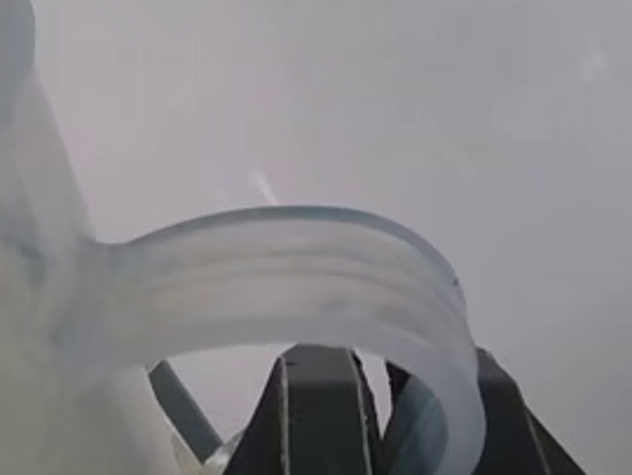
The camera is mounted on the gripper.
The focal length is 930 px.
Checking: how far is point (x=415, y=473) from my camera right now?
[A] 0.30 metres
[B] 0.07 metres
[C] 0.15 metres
B
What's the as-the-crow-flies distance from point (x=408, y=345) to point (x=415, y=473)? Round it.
0.01 metres.
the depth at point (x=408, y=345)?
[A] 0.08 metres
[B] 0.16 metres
A
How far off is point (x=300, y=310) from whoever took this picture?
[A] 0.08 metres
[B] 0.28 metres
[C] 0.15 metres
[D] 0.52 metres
A
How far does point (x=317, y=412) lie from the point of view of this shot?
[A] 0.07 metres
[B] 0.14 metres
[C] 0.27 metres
A
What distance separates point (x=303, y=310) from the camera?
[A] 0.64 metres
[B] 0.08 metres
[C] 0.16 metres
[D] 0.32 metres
B
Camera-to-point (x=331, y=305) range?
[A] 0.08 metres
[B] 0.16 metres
A
